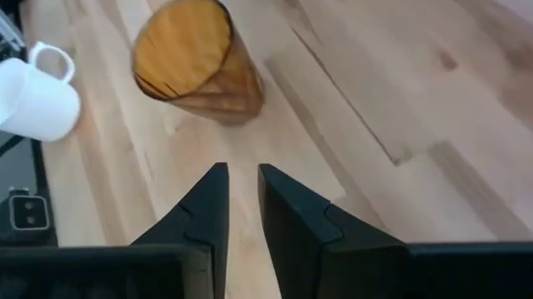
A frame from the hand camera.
How much more forward travel do the fingers need to be level with the amber cup? I need it in inches. Just the number. 9.1
Could you tell me how far to the left or right the amber cup is from the fingers? I need it in inches. Just the number. Positive means right. -1.4
